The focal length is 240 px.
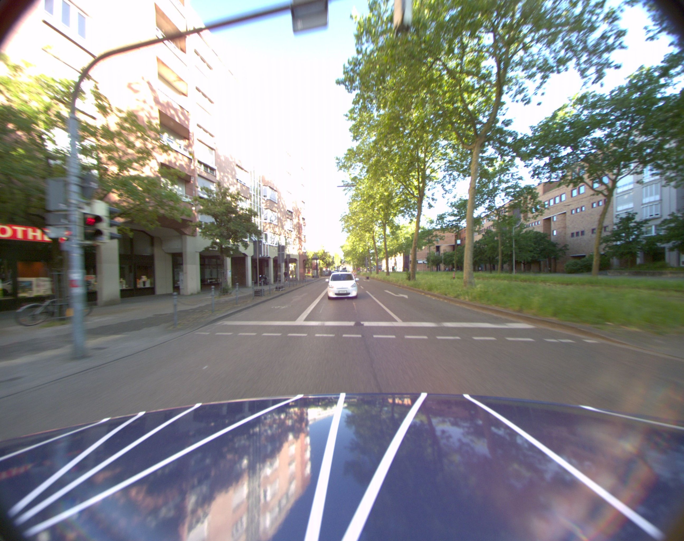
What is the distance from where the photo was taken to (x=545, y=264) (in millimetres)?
54677

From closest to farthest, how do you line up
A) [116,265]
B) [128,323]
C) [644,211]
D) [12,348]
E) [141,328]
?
1. [12,348]
2. [141,328]
3. [128,323]
4. [116,265]
5. [644,211]

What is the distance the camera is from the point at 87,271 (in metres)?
13.8

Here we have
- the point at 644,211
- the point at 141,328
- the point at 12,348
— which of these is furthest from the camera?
the point at 644,211

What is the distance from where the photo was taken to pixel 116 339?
259 inches

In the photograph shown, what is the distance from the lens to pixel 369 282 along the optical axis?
2895 centimetres

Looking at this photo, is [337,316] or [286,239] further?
[286,239]

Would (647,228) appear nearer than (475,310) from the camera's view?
No

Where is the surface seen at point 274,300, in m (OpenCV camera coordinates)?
(-4.23, 1.69, 14.77)

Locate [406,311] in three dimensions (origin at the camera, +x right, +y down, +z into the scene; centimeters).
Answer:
(243, 146, 925)

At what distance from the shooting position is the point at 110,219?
16.4 ft

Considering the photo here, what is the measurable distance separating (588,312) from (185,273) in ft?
65.5

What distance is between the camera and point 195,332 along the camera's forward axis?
7.17m

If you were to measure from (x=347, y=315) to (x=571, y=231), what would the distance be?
5838cm

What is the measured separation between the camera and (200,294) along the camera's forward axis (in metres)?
17.8

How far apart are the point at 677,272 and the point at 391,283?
2853 centimetres

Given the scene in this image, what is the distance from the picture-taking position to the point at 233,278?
25354mm

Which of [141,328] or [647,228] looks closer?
[141,328]

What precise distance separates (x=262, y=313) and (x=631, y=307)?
11623 millimetres

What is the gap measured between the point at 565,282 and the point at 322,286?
19850mm

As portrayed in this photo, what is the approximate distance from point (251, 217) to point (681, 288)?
2236cm

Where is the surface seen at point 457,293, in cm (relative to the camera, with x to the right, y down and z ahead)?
(550, 98, 1159)

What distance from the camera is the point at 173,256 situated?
1843cm
